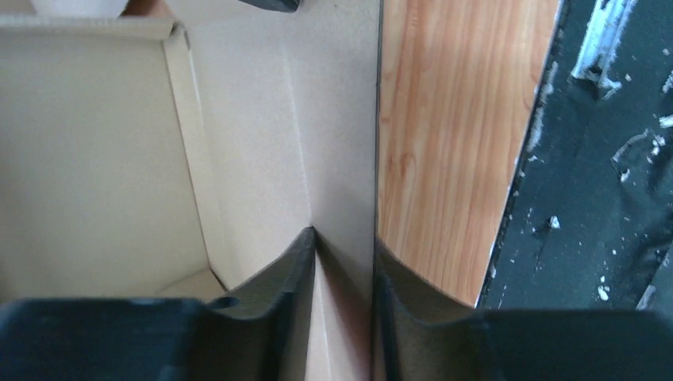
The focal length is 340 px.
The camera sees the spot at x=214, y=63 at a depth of 23.6 centimetres.
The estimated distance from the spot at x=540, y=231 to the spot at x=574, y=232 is 1.5 centimetres.
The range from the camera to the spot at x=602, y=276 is 15.7 centimetres.
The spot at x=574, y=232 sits 15.8 centimetres from the camera.
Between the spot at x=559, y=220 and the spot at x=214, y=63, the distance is 22.9 centimetres.
